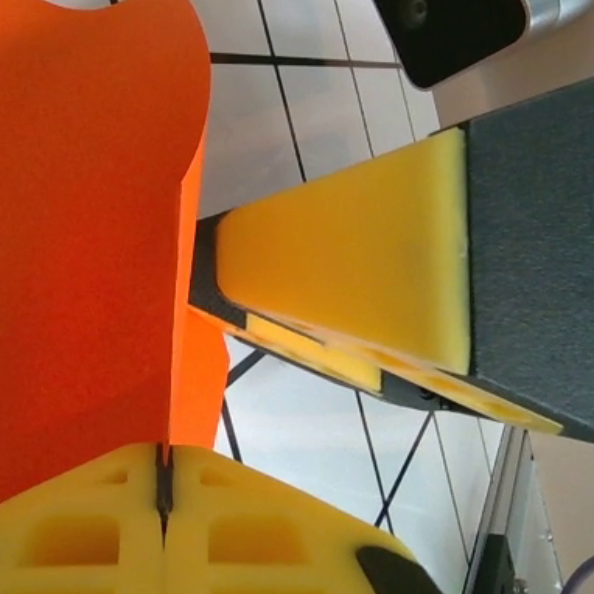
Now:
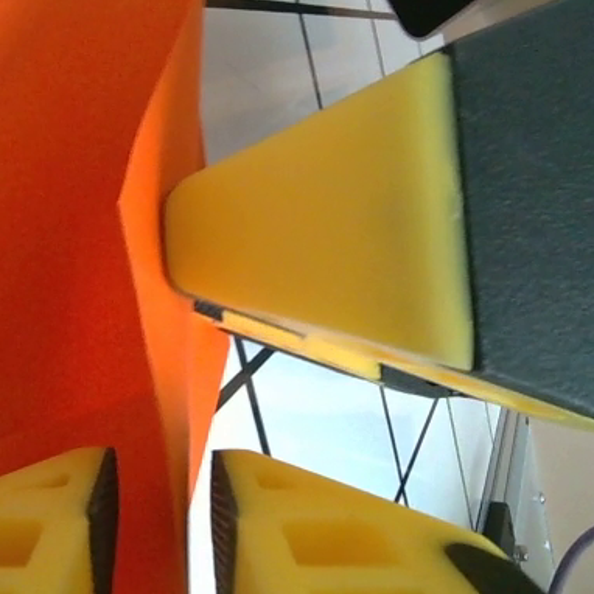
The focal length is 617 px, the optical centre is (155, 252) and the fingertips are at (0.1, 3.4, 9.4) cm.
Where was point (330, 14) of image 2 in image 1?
[306, 64]
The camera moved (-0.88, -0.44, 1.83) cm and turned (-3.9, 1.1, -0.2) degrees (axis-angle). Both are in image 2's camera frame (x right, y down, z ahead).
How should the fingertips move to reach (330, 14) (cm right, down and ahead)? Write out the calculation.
Match in image 1: (306, 64)
Lens distortion: small
With the camera's turn undone = (306, 64) rotated by (3.9, -1.1, 0.2) degrees = (298, 19)
Parallax in x = 298 - 330 = -32 px
Pixels from centre = 298 - 155 = 143 px
Depth = (focal length · move right - pixels from centre · move ahead) / parallax = (617 · (-0.88) - 143 · 1.83) / (-32) = (-542.96 - 261.69) / (-32) = -804.65 / (-32) = 25.1 cm
Right of the camera = (x - centre x) · depth / focal length = (330 - 155) · 25.1 / 617 = 7.1 cm
Down from the camera = (y - centre y) · depth / focal length = (14 - 252) · 25.1 / 617 = -9.7 cm
From the fingertips = (right, down, depth) - fingertips = (7.1, -9.7, 25.1) - (0.1, 3.4, 9.4) = (7.0, -13.1, 15.7) cm
Would the fingertips close on that exact spot? no
